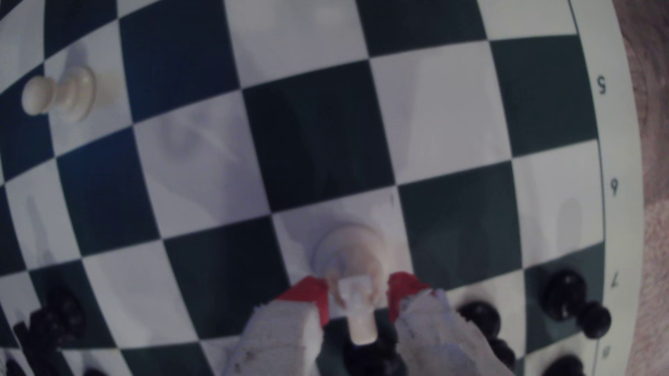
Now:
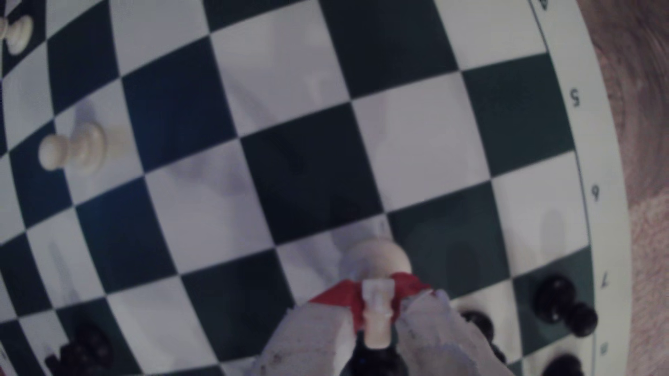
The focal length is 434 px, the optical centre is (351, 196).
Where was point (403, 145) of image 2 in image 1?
[422, 112]
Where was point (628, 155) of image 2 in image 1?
[648, 152]
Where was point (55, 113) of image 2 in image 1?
[46, 56]
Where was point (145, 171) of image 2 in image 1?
[135, 121]
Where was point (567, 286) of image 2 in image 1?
[578, 282]
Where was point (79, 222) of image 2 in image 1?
[59, 175]
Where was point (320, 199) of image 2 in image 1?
[326, 164]
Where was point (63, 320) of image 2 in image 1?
[36, 283]
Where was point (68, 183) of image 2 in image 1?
[51, 131]
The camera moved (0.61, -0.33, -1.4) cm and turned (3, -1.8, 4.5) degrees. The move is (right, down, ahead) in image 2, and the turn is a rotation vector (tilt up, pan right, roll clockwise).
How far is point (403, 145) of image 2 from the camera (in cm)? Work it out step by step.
Match in image 1: (422, 112)
Lens distortion: small
Corrected for the turn = (422, 112) rotated by (-3, 1.8, -4.5) degrees = (429, 129)
Parallax in x = 429 − 403 = 26 px
Pixels from centre = 429 − 351 = 78 px
Depth = (focal length × move right − pixels from centre × move ahead) ÷ parallax = (434 × 0.61 − 78 × (-1.4)) ÷ 26 = (264.74 − (-109.2)) ÷ 26 = 373.94 ÷ 26 = 14.4 cm
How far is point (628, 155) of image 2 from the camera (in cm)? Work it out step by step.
Match in image 1: (648, 152)
Lens distortion: too large to triangulate
Depth by eye ≈ 14.0 cm
